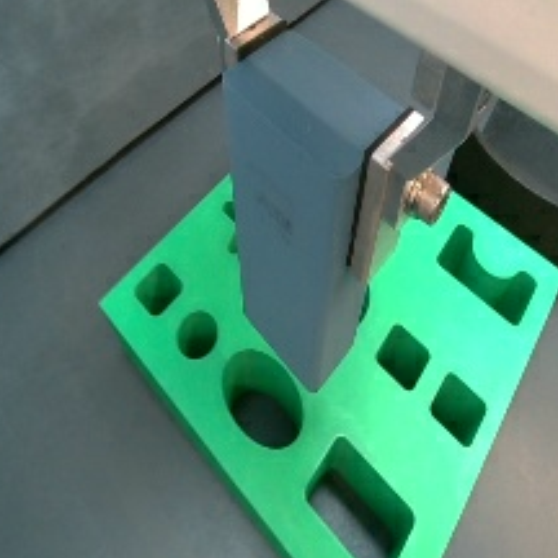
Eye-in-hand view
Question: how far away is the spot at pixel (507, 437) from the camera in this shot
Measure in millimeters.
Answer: The camera is 278 millimeters from the spot at pixel (507, 437).

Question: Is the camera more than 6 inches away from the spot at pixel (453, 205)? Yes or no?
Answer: yes

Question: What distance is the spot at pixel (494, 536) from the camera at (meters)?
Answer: About 0.251 meters.

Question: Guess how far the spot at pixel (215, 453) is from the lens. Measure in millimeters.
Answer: 227 millimeters.

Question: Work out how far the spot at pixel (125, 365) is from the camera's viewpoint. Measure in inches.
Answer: Maybe 12.0 inches.

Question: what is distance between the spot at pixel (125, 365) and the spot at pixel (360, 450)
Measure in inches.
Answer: Estimated: 7.1 inches.

